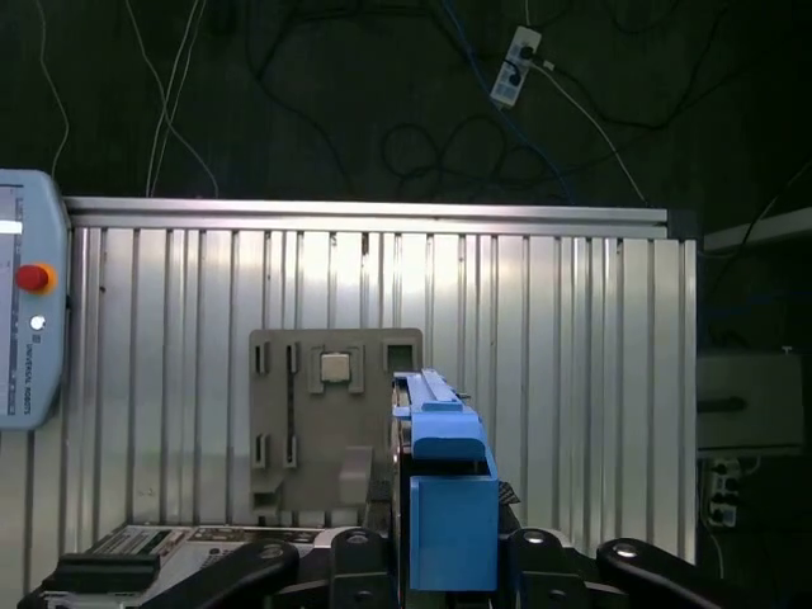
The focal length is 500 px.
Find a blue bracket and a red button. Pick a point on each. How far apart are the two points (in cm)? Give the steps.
Blue bracket: at (454, 508), depth ≈ 11.3 cm
Red button: at (32, 278), depth ≈ 54.5 cm
Offset across the image ≈ 42.7 cm
Depth offset = 54.5 - 11.3 = 43.2 cm
Straight-line distance = sqrt(offset across the image^2 + depth offset^2) = sqrt(42.7^2 + 43.2^2) = 60.7 cm
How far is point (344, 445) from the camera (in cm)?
60.4
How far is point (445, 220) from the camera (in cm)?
62.5
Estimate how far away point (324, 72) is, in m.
1.458
